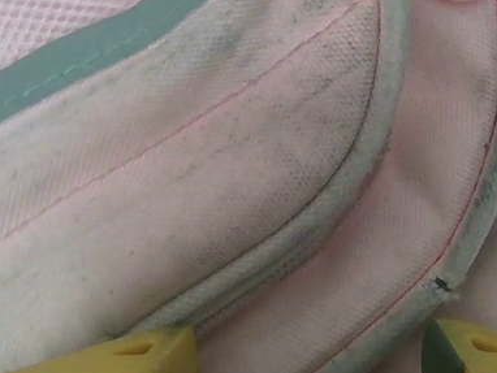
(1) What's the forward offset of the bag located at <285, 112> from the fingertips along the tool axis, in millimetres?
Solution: 12 millimetres
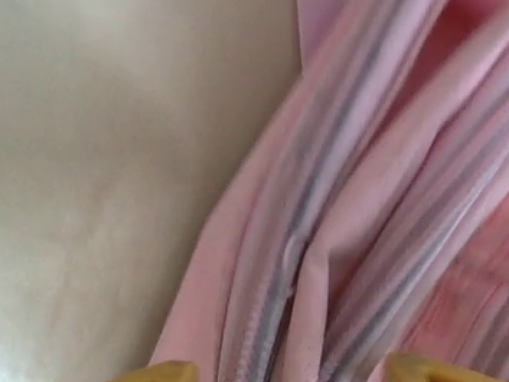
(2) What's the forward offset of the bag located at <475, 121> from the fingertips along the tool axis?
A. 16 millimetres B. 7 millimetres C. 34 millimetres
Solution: C
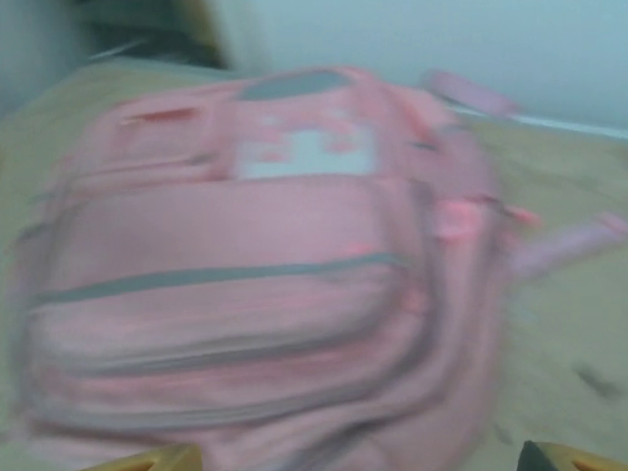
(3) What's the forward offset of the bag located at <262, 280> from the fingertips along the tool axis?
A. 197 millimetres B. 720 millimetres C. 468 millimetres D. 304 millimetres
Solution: A
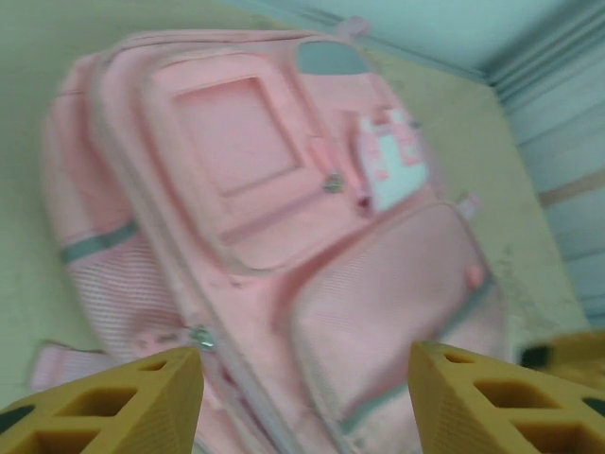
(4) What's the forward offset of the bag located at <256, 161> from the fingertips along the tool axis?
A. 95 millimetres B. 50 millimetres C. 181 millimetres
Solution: C
